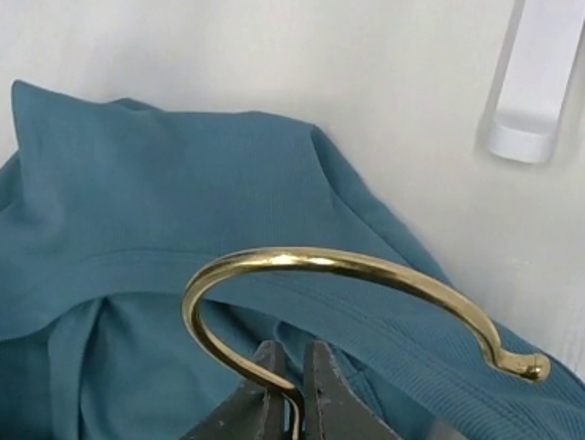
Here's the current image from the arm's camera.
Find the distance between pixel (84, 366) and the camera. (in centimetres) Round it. 31 centimetres.
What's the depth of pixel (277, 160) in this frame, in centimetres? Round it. 31 centimetres.
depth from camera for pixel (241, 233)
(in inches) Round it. 11 inches.
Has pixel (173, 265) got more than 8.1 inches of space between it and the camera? Yes.
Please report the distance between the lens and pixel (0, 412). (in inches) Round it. 12 inches.
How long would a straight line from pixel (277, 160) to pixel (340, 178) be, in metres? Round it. 0.03 metres.
